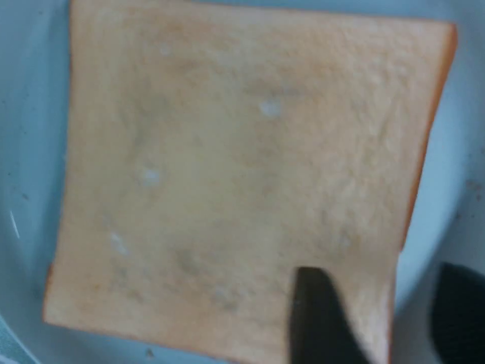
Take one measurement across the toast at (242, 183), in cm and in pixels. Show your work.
Real size ≈ 11.1 cm
Edges: (66, 168), (414, 199)
Apparent size = √((414 − 66)² + (199 − 168)²) = 349 px
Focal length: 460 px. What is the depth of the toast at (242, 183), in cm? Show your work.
Distance from the camera = focal length × real size ÷ apparent size = 460 × 11.1 ÷ 349 = 14.6 cm
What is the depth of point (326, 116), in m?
0.136
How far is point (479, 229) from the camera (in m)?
0.146
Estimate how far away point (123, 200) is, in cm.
15.2
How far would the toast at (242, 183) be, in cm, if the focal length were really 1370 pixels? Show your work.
Distance from the camera = focal length × real size ÷ apparent size = 1370 × 11.1 ÷ 349 = 43.6 cm
